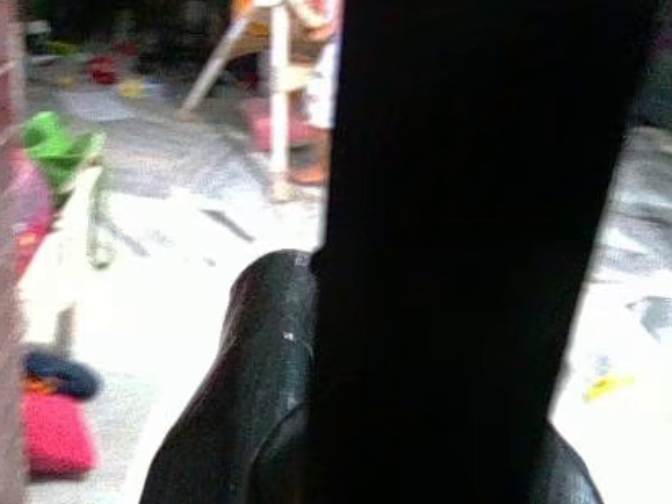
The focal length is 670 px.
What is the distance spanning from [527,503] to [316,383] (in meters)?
0.022

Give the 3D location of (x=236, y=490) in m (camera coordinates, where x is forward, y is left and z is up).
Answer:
(0.067, 0.010, -0.024)

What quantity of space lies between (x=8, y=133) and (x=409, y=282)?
1.796 feet

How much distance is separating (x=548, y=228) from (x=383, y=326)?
16 millimetres

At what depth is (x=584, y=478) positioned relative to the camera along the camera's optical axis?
6.6 centimetres

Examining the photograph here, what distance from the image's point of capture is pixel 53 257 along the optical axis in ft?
2.955

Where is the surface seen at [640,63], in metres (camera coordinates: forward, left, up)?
(0.054, -0.024, 0.015)

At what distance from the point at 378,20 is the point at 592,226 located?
2.4 cm

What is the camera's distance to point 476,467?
5.7 cm

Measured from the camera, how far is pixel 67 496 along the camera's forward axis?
1010 mm

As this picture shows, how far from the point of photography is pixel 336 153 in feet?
0.183

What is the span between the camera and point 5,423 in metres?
0.625

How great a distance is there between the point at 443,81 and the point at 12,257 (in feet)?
1.989

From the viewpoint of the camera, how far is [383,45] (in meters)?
0.053

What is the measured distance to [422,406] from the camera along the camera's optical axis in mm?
56

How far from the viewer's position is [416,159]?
0.054 metres

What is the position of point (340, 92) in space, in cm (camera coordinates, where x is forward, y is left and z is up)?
(5.5, 0.0, 1.3)

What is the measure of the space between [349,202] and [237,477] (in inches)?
1.25
